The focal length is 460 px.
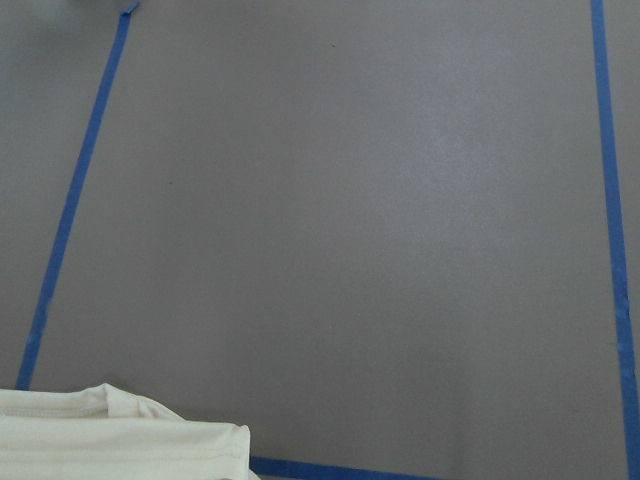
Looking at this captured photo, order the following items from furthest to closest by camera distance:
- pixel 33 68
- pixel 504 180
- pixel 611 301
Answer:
pixel 33 68 > pixel 504 180 > pixel 611 301

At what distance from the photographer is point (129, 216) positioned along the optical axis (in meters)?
0.347

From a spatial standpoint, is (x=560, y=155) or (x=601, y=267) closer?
(x=601, y=267)

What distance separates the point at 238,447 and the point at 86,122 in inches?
10.97

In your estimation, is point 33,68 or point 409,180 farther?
point 33,68

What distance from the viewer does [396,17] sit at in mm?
394

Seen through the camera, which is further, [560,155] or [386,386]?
[560,155]

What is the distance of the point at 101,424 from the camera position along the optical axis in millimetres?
296

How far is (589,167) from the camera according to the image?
13.44 inches

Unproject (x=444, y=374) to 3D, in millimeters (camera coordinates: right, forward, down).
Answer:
(80, 301, 89)

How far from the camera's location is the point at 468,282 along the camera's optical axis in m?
0.319

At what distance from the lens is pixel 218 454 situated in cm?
28.9

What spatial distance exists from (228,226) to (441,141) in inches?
6.84

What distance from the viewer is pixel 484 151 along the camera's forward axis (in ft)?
1.148

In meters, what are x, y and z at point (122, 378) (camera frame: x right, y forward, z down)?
(-0.133, 0.310, 0.094)

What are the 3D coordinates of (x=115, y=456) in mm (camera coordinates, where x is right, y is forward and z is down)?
(-129, 290, 137)

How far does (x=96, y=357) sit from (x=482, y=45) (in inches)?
14.93

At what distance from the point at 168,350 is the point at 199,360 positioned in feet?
0.075

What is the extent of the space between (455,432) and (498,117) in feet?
0.762

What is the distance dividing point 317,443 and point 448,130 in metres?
0.244

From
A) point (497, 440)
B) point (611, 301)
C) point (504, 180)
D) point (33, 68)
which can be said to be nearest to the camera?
point (497, 440)

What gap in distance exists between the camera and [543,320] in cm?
30.9

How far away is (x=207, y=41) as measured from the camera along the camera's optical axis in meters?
0.395
